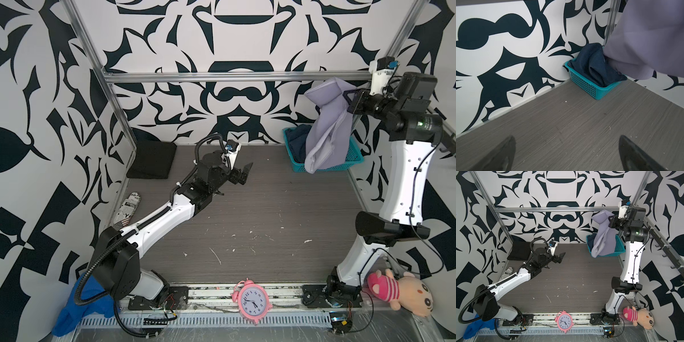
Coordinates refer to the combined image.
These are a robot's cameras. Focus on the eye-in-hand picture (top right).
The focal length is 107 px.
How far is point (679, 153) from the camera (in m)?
0.345
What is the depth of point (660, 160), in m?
0.331
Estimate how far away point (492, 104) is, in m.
0.459
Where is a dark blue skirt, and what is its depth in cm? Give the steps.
Location: (594, 66)
Edges: (581, 49), (609, 85)
Size in the image = √((609 - 581)² + (85 - 49)²) = 46 px
Real size ≈ 18.4 cm
Distance = focal length · real size / size in the image = 107 · 18.4 / 46 = 42.8 cm
